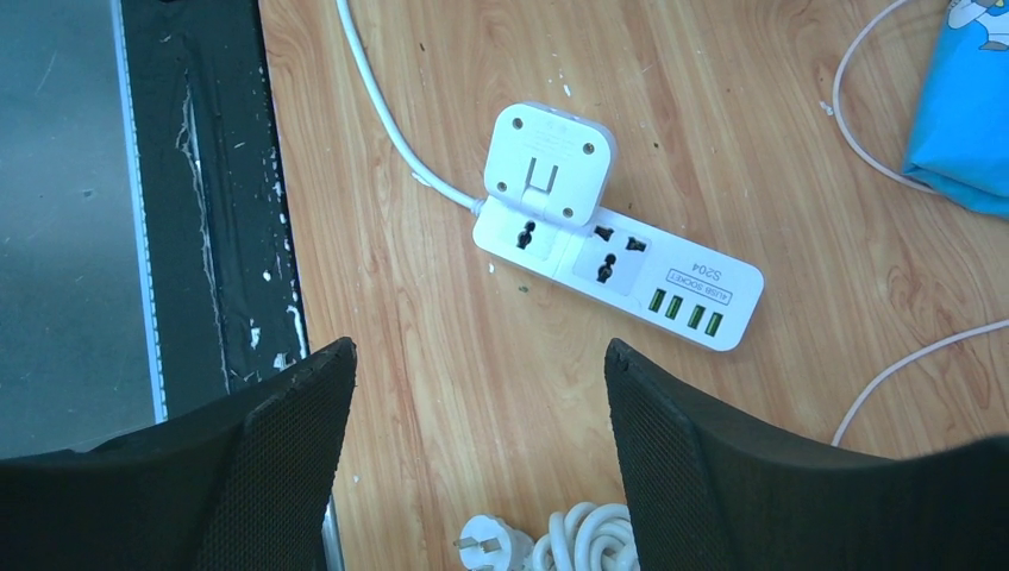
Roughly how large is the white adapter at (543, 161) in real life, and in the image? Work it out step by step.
True span ~ 6.5 cm
Opposite edges: (491, 144), (604, 183)
Span in pixels = sqrt((604 - 491)**2 + (183 - 144)**2) = 120 px
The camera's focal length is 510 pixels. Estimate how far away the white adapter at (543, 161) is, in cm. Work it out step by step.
Depth = focal length * true span / span in pixels = 510 * 6.5 / 120 = 27.6 cm
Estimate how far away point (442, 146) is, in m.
0.347
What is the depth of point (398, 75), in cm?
36.1
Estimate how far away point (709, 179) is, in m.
0.305
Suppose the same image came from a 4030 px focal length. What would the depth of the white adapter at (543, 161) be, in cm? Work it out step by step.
Depth = focal length * true span / span in pixels = 4030 * 6.5 / 120 = 218.3 cm
